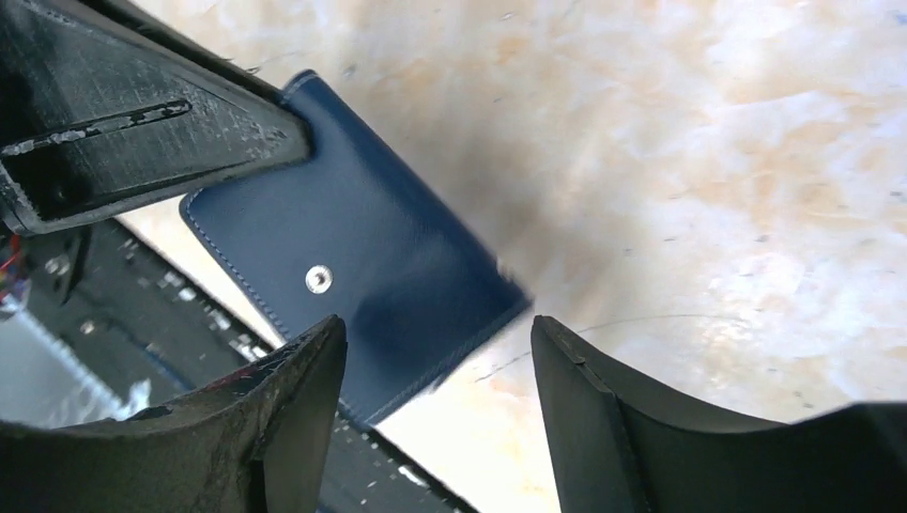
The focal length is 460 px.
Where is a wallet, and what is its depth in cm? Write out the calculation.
Position in the image: (328, 232)
Opposite edges: (275, 170), (449, 371)
Span in pixels = √((449 - 275)² + (371 - 170)²) = 266 px
Physical span ≈ 8.6 cm
Depth = focal length × physical span / span in pixels = 460 × 8.6 / 266 = 14.9 cm
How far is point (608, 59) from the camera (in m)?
0.20
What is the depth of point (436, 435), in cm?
24.8
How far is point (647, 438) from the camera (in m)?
0.07
